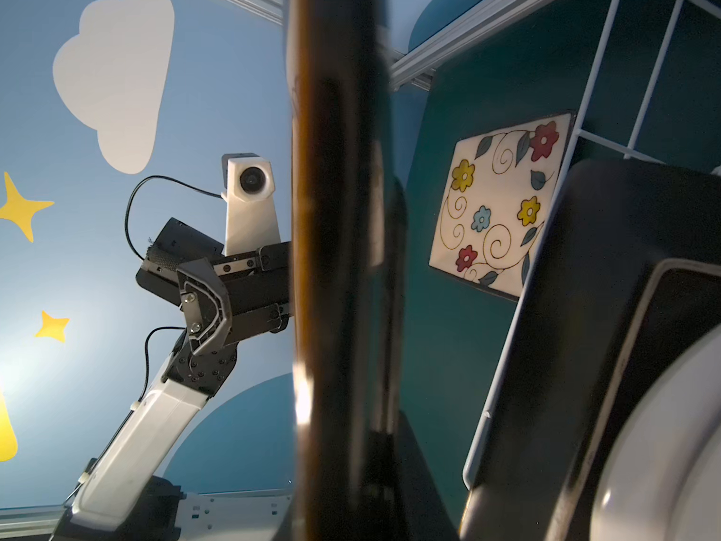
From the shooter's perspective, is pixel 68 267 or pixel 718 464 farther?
pixel 68 267

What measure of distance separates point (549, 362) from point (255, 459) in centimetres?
87.3

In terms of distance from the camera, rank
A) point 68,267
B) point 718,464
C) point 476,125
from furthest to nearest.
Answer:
1. point 68,267
2. point 476,125
3. point 718,464

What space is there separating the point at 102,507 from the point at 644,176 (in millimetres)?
551

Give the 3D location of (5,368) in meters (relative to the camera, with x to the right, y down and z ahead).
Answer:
(-0.668, 0.172, 0.603)

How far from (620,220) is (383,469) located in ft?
0.416

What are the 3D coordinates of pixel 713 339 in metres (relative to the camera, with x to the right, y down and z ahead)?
(0.128, 0.023, 0.120)

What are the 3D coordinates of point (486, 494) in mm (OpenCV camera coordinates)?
(59, 97, 157)

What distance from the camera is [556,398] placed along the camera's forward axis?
0.140m

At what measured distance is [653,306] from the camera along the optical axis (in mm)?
126

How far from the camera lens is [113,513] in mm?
378

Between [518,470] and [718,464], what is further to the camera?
[518,470]

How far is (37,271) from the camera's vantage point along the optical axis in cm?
57.8

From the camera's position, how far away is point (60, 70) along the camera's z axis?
51.3cm

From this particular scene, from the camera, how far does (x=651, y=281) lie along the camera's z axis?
4.90 inches

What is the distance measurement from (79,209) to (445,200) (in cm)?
66.7

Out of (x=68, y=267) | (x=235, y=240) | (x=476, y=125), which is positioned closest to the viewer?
(x=235, y=240)

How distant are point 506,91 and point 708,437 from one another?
1.528 feet

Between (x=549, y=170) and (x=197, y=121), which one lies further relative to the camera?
(x=197, y=121)

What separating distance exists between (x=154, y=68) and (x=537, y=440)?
2.431 ft

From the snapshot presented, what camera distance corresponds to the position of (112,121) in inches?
21.86

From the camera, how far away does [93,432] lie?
0.684 m

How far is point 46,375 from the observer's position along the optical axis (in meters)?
0.628
